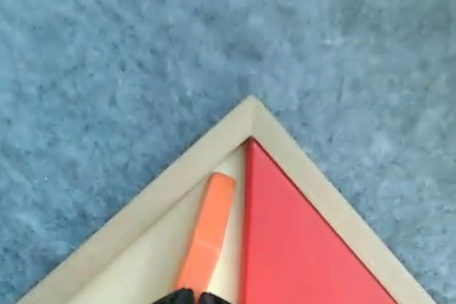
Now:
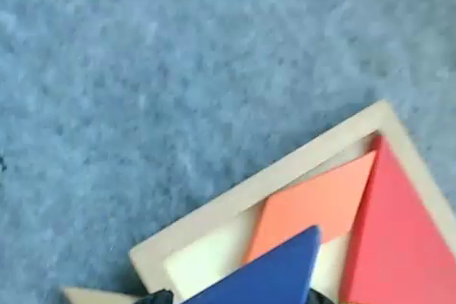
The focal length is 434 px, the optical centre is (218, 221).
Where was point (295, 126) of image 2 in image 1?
[157, 146]
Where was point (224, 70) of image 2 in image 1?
[53, 94]
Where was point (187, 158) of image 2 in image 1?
[30, 215]
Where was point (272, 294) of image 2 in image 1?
out of view
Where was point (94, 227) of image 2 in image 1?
out of view
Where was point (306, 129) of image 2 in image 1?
[171, 147]
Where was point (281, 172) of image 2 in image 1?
[138, 213]
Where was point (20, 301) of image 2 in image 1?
out of view
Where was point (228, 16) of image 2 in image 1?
[46, 23]
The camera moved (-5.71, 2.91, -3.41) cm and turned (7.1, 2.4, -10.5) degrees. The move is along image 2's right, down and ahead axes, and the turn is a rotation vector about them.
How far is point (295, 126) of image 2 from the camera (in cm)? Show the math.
Same point in image 1: (157, 146)
Lens distortion: small
Without the rotation = (157, 146) rotated by (-7.1, -2.4, 10.5) degrees = (149, 189)
Parallax in x = 149 - 295 = -146 px
Pixels from centre = 149 - 218 = -69 px
Depth = (focal length * move right - pixels from centre * move ahead) / parallax = (434 * (-5.71) - (-69) * (-3.41)) / (-146) = (-2478.14 - 235.29) / (-146) = -2713.43 / (-146) = 18.6 cm
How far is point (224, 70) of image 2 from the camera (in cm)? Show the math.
Same point in image 1: (53, 94)
Lens distortion: small
Without the rotation = (53, 94) rotated by (-7.1, -2.4, 10.5) degrees = (58, 120)
Parallax in x = 58 - 224 = -166 px
Pixels from centre = 58 - 218 = -160 px
Depth = (focal length * move right - pixels from centre * move ahead) / parallax = (434 * (-5.71) - (-160) * (-3.41)) / (-166) = (-2478.14 - 545.6) / (-166) = -3023.74 / (-166) = 18.2 cm
